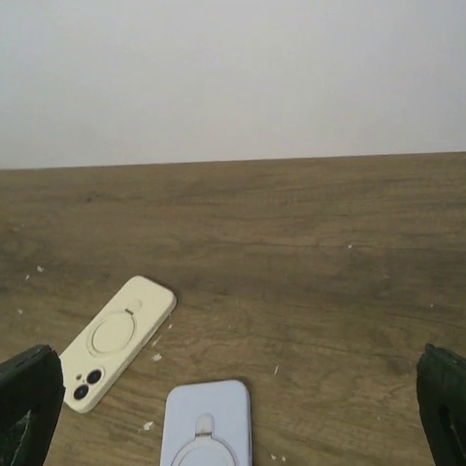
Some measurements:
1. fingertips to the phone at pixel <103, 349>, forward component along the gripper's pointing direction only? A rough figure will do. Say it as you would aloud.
Two hundred thirty-seven millimetres
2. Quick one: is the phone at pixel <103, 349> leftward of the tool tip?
Yes
